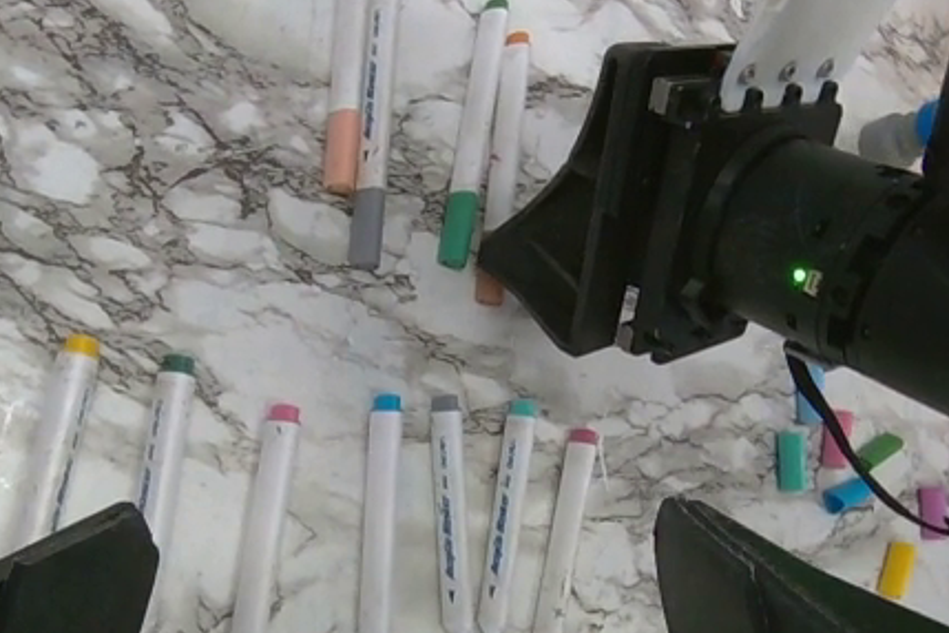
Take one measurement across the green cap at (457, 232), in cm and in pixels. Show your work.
True span ≈ 3.1 cm
Edge pixels: (451, 265), (465, 192)
Apparent span = √((465 - 451)² + (265 - 192)²) = 74 px
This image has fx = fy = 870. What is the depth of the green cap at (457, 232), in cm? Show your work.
Depth = focal length · true span / apparent span = 870 · 3.1 / 74 = 36.4 cm
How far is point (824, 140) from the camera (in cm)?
28.0
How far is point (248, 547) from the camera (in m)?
0.309
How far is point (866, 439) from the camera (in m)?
0.479
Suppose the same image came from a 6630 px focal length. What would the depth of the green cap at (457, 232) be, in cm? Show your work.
Depth = focal length · true span / apparent span = 6630 · 3.1 / 74 = 277.7 cm
